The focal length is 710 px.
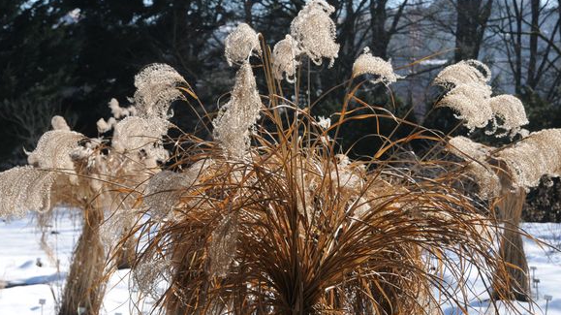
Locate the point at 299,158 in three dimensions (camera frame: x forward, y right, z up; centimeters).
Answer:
(253, 7, 0)

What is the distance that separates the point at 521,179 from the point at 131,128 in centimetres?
159

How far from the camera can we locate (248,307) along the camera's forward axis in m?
2.49

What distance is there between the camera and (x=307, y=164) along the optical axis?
104 inches

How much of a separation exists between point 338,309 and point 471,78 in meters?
1.03

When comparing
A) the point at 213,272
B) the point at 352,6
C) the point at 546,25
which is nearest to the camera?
the point at 213,272

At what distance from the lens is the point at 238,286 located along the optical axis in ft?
8.04

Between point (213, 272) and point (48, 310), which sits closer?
point (213, 272)

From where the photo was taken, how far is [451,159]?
9.77 metres

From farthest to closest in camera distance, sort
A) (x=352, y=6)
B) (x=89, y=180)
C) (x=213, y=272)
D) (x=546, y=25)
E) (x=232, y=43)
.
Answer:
(x=546, y=25) > (x=352, y=6) > (x=89, y=180) > (x=232, y=43) > (x=213, y=272)

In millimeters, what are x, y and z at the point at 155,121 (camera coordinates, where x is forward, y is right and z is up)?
(2628, -461, 132)

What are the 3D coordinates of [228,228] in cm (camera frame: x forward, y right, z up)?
(209, -15, -21)

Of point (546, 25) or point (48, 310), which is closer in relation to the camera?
point (48, 310)

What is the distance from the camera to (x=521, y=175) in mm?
2691

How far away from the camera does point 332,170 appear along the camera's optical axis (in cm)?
272

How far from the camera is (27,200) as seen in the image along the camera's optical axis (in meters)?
2.67

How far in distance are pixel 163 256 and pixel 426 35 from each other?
17.1 metres

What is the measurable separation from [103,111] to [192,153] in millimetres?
16672

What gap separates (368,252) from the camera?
7.99 feet

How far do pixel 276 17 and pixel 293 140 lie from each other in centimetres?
1452

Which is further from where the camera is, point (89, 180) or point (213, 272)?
point (89, 180)

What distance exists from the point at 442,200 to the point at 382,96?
11.0 meters

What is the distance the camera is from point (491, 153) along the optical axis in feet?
9.03
